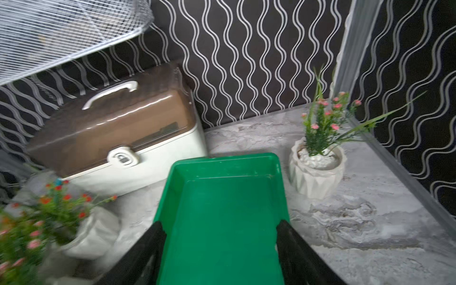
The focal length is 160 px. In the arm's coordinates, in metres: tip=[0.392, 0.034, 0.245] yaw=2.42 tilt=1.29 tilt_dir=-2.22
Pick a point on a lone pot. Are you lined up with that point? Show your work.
Lone pot: at (316, 173)
Where the gripper would land, going straight down: below the image
Offset right in the image ≈ 0.126 m
Offset up in the image ≈ 0.127 m
Image right, in the arm's axes = (cos(yaw), sin(yaw)) = (cos(2.42), sin(2.42)) = (-0.751, 0.661)
Image up, in the arm's axes = (-sin(yaw), cos(yaw)) = (-0.661, -0.751)
Move = offset right × image right + offset up × image up = 0.126 × (-0.751, 0.661) + 0.127 × (-0.661, -0.751) = (-0.179, -0.012) m
Goal = tip + move = (0.392, 0.034) + (-0.179, -0.012) = (0.213, 0.022) m
Length of the move = √((-0.179)² + (-0.012)²) = 0.179 m
Lined up (within 0.02 m)? 0.179 ≥ 0.02, so no
